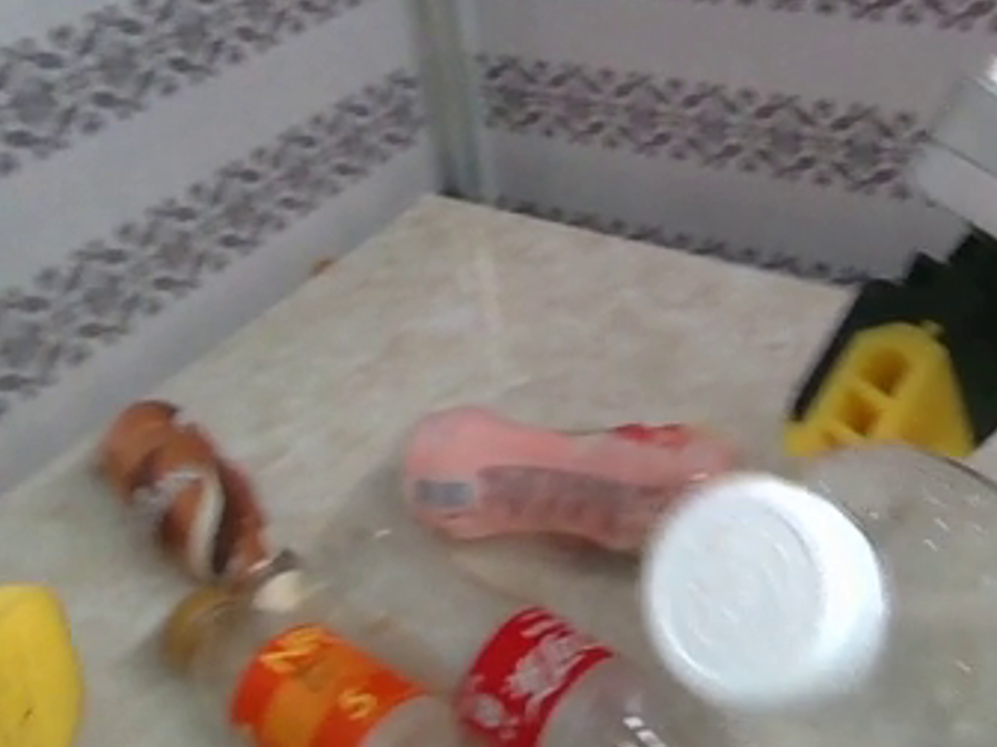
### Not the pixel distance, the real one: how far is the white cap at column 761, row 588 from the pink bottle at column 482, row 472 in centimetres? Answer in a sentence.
From the white cap at column 761, row 588 to the pink bottle at column 482, row 472 it is 44.5 cm.

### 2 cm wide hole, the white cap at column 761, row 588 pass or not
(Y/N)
N

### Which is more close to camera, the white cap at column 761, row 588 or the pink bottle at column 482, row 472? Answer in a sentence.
Of the white cap at column 761, row 588 and the pink bottle at column 482, row 472, the camera is closer to the white cap.

